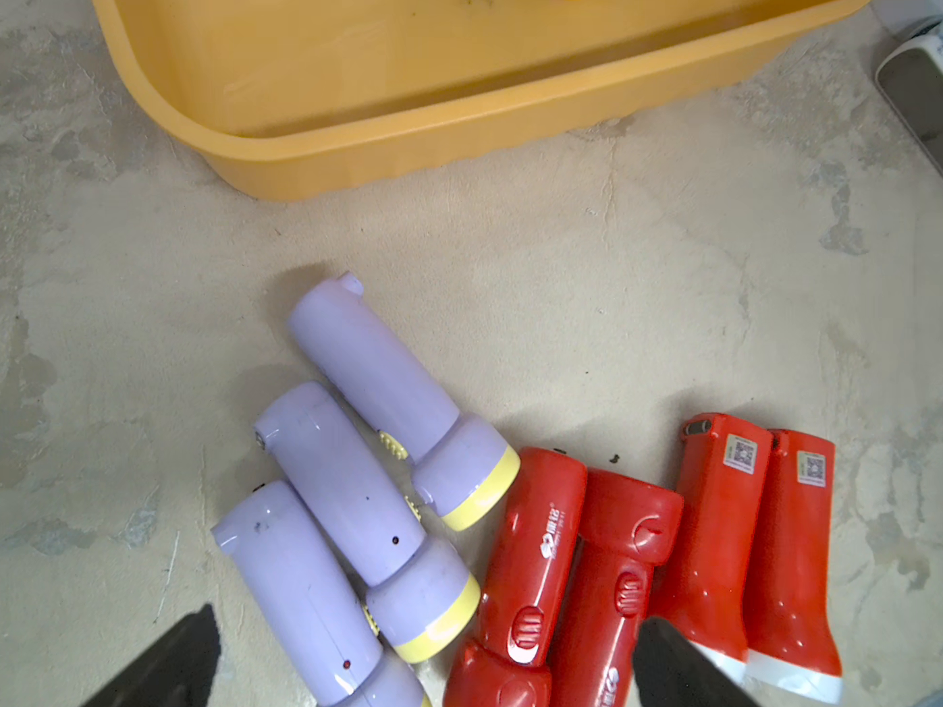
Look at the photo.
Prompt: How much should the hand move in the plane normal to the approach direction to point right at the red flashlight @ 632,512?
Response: 9.0 cm right and 4.9 cm down.

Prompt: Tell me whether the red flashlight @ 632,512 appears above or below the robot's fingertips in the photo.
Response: Above.

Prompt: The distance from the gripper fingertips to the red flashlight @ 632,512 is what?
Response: 13.9 cm.

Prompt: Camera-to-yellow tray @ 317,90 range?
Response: 23.7 cm.

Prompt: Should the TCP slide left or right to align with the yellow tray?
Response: Left.

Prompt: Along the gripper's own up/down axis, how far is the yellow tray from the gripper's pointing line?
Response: 11.1 cm up.

